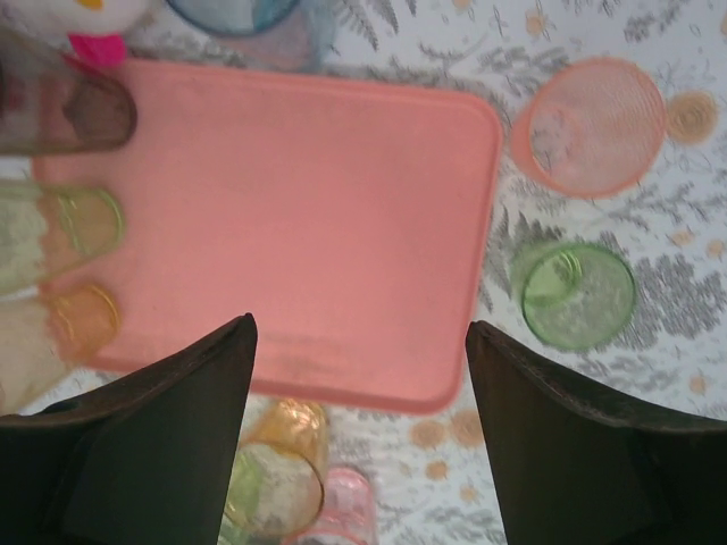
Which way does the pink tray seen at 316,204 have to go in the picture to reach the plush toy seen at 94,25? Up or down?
Up.
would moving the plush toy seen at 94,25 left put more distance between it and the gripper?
Yes.
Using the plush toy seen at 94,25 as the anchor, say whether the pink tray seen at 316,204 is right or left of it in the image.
Right.
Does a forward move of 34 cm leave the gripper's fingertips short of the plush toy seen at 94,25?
No.
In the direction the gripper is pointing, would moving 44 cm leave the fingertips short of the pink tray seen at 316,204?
No.
